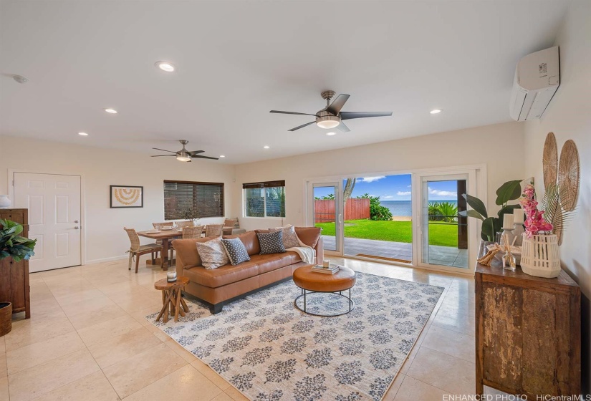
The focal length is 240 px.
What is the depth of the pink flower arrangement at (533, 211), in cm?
168.4
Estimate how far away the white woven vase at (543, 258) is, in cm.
156.6
